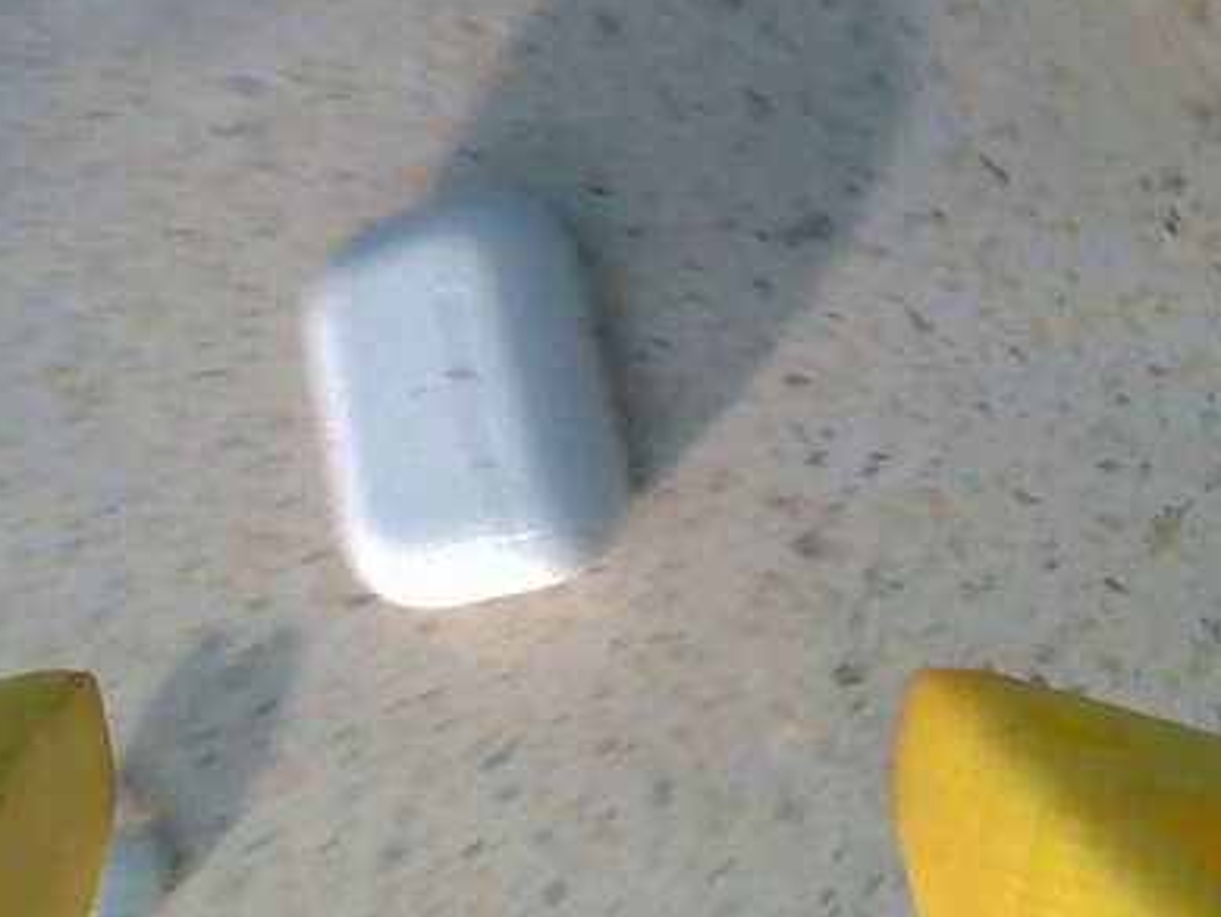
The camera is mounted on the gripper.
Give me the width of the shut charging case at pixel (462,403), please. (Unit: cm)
roughly 4.4 centimeters

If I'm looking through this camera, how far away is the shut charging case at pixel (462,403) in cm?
Somewhere near 17.3 centimeters.

